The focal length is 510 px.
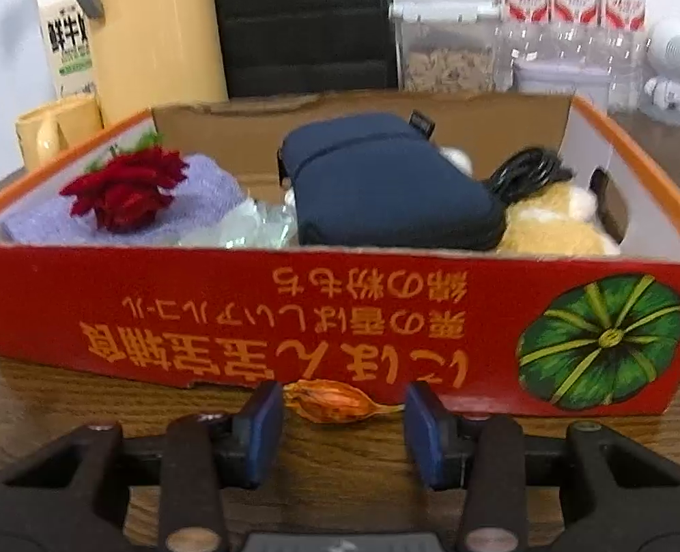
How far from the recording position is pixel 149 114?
0.370 m

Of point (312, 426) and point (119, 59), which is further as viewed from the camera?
point (119, 59)

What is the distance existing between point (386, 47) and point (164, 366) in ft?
1.461

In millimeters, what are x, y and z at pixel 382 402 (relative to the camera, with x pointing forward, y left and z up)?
(180, -15, -46)

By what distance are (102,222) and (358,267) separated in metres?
0.140

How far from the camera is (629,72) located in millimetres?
516

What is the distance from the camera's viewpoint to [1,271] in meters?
0.184

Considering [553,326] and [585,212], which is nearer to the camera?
[553,326]

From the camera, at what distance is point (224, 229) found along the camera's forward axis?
0.662 feet

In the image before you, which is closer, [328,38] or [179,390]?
[179,390]

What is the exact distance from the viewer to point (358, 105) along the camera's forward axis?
1.129 ft

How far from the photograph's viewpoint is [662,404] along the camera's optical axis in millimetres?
160

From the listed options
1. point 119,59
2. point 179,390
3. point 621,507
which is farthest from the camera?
point 119,59

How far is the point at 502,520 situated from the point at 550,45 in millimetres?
595

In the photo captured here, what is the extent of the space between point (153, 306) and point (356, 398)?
0.259 ft

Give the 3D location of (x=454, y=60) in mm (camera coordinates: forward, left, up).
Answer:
(486, -119, 224)

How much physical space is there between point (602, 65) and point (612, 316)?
1.673 ft

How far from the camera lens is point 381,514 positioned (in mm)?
148

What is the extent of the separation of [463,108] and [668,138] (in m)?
0.310

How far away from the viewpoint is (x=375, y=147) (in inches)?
7.98

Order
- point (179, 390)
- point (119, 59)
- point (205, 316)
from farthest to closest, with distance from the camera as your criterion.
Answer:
point (119, 59), point (179, 390), point (205, 316)

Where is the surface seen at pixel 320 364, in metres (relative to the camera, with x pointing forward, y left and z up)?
(0.175, 0.007, -0.031)

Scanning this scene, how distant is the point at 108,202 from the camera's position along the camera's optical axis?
0.674 feet
